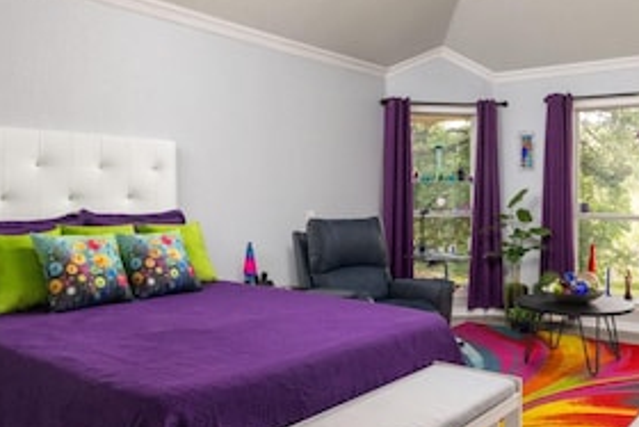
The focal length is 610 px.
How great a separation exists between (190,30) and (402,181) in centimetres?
221

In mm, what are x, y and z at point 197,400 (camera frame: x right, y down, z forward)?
(-308, 499, 1703)

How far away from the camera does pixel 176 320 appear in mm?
2609

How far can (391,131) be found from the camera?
17.8 feet

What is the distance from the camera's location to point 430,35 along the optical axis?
17.2 ft

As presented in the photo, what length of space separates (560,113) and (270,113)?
8.10 ft

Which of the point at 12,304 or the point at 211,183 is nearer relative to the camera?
the point at 12,304

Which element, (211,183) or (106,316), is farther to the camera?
(211,183)

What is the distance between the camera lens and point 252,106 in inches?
178

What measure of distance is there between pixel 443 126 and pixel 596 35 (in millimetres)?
1579

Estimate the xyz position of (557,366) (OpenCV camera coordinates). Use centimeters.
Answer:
(159, 101, 387)

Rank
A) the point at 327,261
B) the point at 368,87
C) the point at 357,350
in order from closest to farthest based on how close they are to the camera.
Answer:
the point at 357,350 → the point at 327,261 → the point at 368,87

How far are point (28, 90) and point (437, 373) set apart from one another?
2572 millimetres

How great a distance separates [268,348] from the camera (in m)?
2.12

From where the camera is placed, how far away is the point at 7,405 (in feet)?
7.21

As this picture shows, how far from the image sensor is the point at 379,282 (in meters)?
4.38

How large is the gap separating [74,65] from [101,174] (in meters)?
0.61

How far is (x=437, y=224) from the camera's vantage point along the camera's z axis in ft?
18.6

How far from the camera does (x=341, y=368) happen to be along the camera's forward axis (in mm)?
2082

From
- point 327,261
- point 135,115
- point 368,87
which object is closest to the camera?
point 135,115

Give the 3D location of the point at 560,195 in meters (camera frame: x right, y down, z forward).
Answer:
(2.11, -0.16, 5.08)

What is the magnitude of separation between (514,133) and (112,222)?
140 inches

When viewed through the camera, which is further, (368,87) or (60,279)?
(368,87)
